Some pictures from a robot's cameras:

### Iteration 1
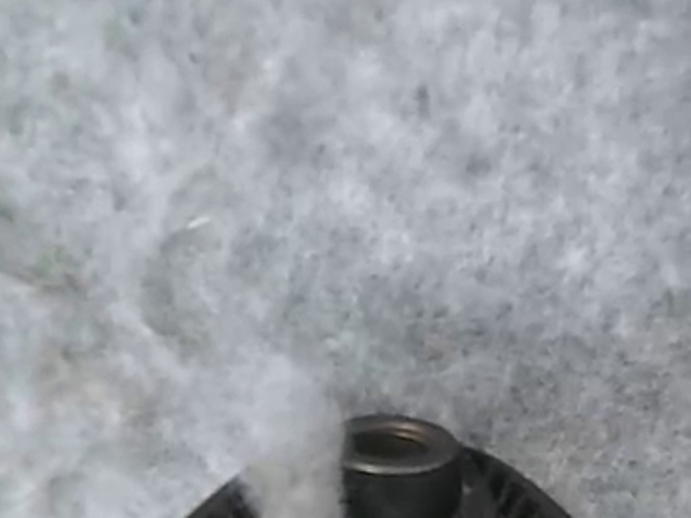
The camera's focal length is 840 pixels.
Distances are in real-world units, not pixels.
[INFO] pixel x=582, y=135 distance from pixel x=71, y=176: 6.8 centimeters.
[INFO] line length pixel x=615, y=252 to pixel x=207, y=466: 6.6 centimeters.
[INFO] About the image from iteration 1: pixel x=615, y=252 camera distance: 11.2 centimeters.

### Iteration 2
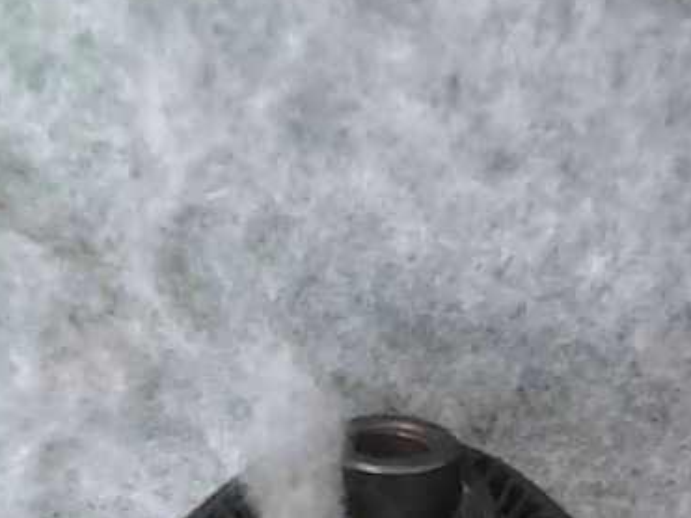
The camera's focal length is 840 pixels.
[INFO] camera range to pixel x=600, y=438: 11.8 centimeters.
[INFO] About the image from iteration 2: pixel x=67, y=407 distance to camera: 12.2 centimeters.
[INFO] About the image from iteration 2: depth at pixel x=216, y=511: 10.7 centimeters.
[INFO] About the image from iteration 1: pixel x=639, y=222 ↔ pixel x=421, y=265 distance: 3.0 centimeters.
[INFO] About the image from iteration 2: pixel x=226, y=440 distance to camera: 12.2 centimeters.
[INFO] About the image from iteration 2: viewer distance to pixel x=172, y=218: 11.6 centimeters.
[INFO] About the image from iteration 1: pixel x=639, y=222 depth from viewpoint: 11.1 centimeters.
